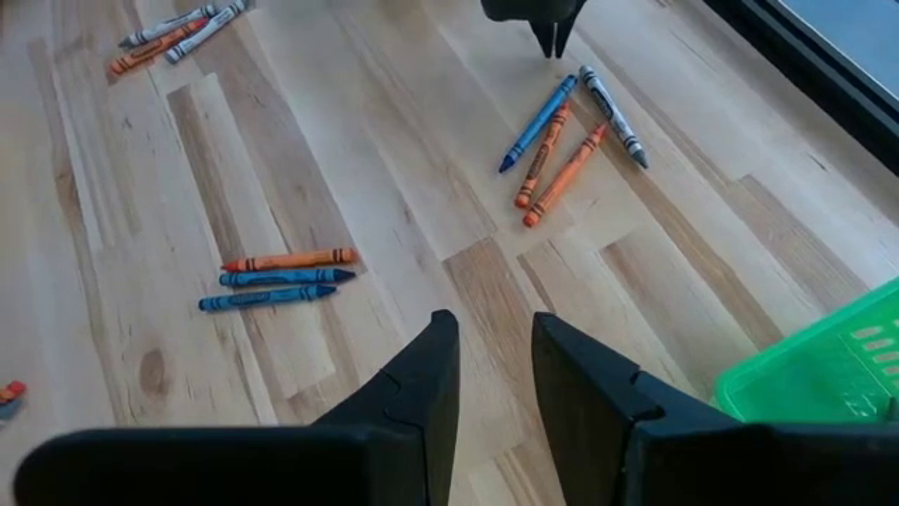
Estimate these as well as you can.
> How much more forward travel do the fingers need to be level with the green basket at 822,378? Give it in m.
Estimated 0.112m.
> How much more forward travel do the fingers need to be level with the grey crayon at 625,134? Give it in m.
Estimated 0.220m.
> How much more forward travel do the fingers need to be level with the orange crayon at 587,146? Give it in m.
Estimated 0.217m.
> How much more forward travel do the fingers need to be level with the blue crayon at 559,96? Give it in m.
Estimated 0.248m.
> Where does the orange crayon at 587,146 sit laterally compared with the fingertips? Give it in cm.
7.7cm to the right, approximately.
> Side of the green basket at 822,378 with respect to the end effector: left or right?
From what I can see, right.
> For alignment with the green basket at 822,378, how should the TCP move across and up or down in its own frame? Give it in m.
It's 0.189m to the right and 0.095m down in the gripper's frame.
